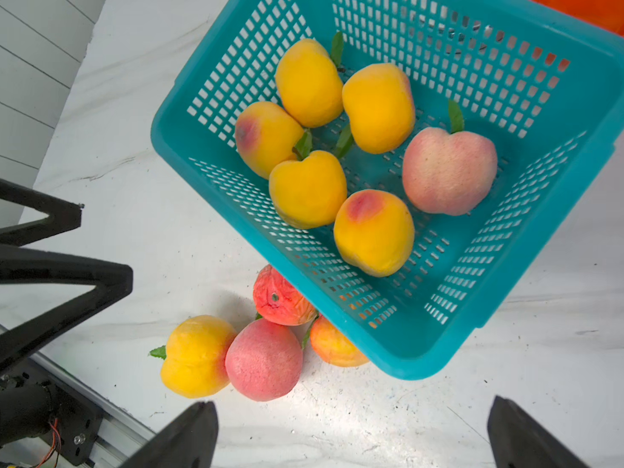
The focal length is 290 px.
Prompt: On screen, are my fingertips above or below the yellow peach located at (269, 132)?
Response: Below

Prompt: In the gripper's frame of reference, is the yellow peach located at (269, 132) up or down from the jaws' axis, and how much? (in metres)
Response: Up by 0.06 m

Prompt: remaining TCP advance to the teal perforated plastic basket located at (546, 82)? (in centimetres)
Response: About 20 cm

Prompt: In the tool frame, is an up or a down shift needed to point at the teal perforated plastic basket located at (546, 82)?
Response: Up

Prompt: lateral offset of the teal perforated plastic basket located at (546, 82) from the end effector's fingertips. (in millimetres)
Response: Right by 152 mm

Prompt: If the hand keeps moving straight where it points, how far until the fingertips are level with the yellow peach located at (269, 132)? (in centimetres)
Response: About 25 cm

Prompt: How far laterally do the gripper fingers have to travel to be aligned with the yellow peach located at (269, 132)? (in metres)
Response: Left by 0.09 m

